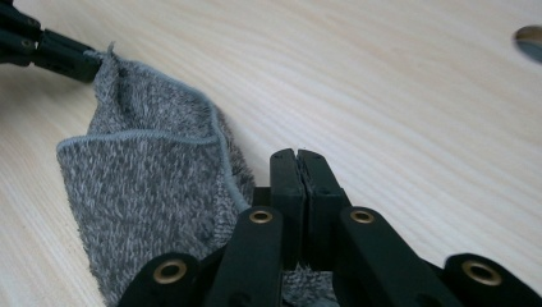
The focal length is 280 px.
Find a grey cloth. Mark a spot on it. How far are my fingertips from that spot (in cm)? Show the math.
Where the fingertips would meet: pixel (292, 169), depth: about 11.2 cm
Grey cloth: pixel (159, 181), depth: about 19.0 cm
Ahead = object depth - fingertip depth = 19.0 - 11.2 = 7.8 cm
Right of the fingertips: about -8.5 cm
Down from the fingertips: about 1.2 cm
Straight-line distance = sqrt(ahead^2 + right^2 + down^2) = sqrt(7.8^2 + (-8.5)^2 + 1.2^2) = 11.6 cm
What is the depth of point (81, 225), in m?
0.18
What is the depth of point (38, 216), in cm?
19.0
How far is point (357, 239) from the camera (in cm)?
6.5
